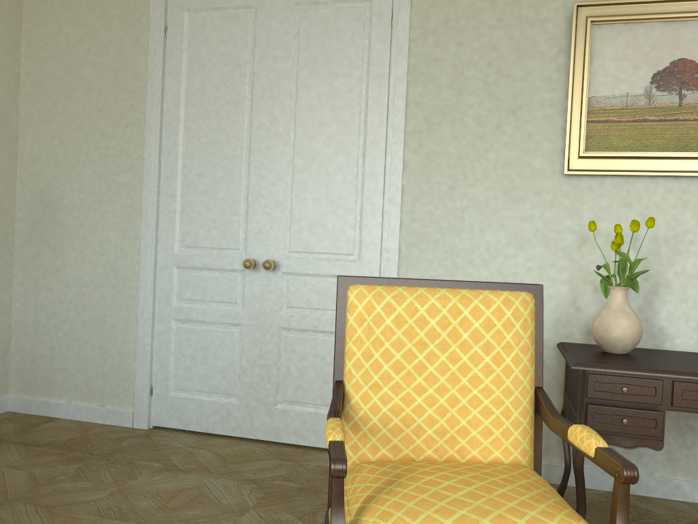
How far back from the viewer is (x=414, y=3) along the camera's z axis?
11.0 ft

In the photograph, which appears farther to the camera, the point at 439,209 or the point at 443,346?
the point at 439,209

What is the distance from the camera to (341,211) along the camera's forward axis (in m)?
3.47

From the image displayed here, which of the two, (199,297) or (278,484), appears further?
(199,297)

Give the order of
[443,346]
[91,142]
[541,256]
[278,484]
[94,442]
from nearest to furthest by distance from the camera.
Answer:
[443,346], [278,484], [541,256], [94,442], [91,142]

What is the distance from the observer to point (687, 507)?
9.63 ft

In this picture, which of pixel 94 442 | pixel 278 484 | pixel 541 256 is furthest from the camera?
pixel 94 442

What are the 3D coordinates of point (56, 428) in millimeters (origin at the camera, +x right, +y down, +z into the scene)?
(-1790, 1017, 3704)

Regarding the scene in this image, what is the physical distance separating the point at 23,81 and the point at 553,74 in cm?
333

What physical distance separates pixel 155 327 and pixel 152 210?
731mm

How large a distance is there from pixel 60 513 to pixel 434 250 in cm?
217

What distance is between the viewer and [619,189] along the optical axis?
309 cm

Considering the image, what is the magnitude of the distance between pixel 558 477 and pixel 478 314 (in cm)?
174

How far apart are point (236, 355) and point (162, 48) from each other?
1933 millimetres

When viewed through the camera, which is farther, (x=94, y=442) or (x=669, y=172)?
(x=94, y=442)

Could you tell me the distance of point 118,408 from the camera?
382 cm

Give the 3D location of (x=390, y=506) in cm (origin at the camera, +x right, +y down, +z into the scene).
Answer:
(10, 58, 143)

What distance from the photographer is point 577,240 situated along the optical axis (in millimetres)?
3145

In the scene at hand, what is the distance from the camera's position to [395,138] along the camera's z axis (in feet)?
11.0

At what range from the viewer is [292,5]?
353cm

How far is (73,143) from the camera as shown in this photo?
12.8ft

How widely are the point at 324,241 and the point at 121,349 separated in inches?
58.7

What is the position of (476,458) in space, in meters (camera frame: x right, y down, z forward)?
(0.39, 0.60, 1.84)
